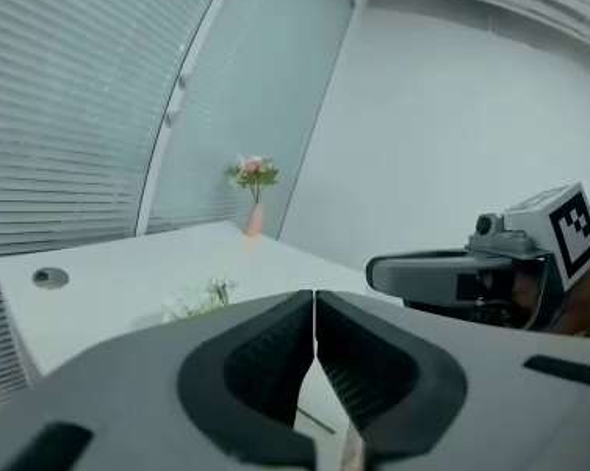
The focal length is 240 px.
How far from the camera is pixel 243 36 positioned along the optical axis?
1.946ft

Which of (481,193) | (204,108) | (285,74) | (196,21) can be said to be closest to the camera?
(196,21)

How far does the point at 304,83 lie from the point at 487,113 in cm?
133.4

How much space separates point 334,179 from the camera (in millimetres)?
1530

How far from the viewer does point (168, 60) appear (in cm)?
44.7

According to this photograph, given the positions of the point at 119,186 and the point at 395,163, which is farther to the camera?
the point at 395,163

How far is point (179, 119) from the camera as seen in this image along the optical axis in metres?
0.572

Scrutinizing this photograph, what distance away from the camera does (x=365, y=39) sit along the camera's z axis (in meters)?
1.324

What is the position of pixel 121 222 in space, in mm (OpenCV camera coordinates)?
(-463, -13, 566)

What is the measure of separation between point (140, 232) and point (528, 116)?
236.0 cm

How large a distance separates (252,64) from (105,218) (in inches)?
27.19

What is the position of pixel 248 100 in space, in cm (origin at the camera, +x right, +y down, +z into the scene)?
(-18.7, -50.0, 78.7)

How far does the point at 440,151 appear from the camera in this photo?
1337 mm

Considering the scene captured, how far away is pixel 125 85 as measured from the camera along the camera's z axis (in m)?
0.399

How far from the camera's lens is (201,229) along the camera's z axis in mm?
802

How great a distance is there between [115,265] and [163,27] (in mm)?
556

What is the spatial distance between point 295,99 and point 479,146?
4.268 ft

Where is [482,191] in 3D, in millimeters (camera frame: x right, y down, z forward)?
(1270, -236, 1311)

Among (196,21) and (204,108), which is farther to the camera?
(204,108)

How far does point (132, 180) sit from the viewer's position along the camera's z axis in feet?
1.778

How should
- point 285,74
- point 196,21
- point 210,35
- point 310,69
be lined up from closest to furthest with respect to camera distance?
point 196,21
point 210,35
point 285,74
point 310,69

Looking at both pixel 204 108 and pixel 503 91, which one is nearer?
pixel 204 108

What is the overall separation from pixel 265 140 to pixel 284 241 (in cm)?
82.8
